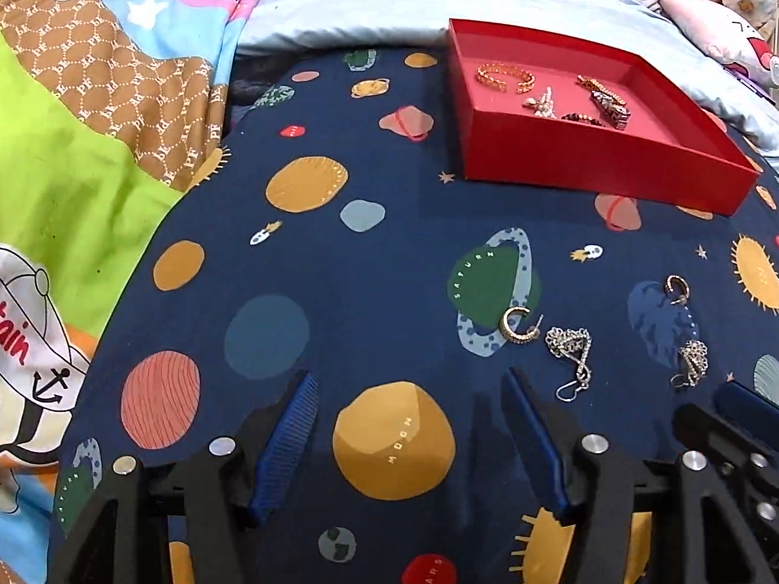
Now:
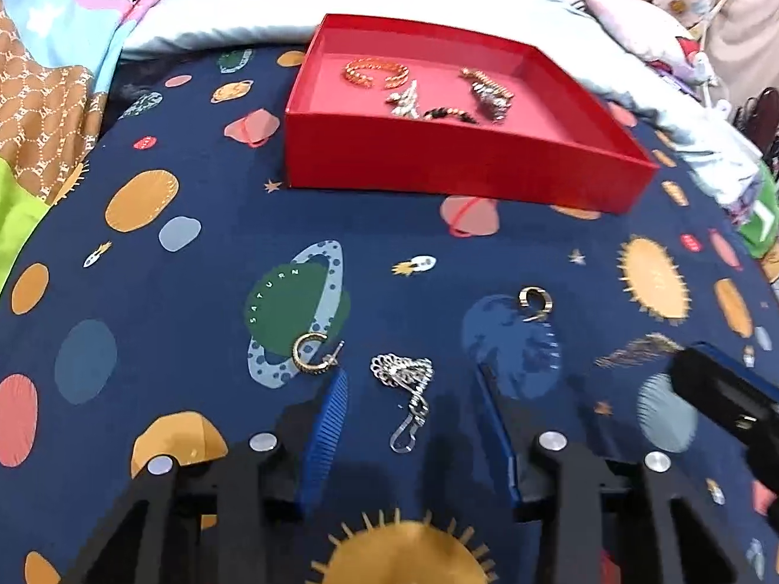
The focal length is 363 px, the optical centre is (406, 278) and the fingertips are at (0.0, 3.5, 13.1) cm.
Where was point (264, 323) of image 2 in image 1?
[468, 298]
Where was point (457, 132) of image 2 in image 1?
[603, 136]
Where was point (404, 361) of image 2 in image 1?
[570, 333]
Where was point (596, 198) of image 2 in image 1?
[709, 200]
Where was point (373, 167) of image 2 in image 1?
[543, 165]
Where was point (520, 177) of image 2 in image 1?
[650, 179]
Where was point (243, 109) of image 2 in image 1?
[391, 105]
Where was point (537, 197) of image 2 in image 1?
[665, 198]
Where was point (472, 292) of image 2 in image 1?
[632, 278]
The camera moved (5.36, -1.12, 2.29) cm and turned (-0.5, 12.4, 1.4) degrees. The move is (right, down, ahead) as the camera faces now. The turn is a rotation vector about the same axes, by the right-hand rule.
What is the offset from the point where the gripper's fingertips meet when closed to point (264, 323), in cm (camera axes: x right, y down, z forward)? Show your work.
Same point in image 1: (468, 298)
Lens distortion: too large to triangulate
Depth ≈ 14.6 cm
Right of the camera ≈ -6.1 cm
Down from the camera ≈ 1.9 cm
Offset = (right, down, depth) − fingertips = (-6.1, 1.9, 14.6) − (0.0, 3.5, 13.1) = (-6.1, -1.6, 1.5) cm
Would the fingertips close on that exact spot? no
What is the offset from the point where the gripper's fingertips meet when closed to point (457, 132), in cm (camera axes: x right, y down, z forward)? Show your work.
Same point in image 1: (603, 136)
Lens distortion: too large to triangulate
Depth ≈ 17.4 cm
Right of the camera ≈ 2.6 cm
Down from the camera ≈ -7.5 cm
Offset = (right, down, depth) − fingertips = (2.6, -7.5, 17.4) − (0.0, 3.5, 13.1) = (2.6, -11.0, 4.3) cm
Would the fingertips close on that exact spot? no
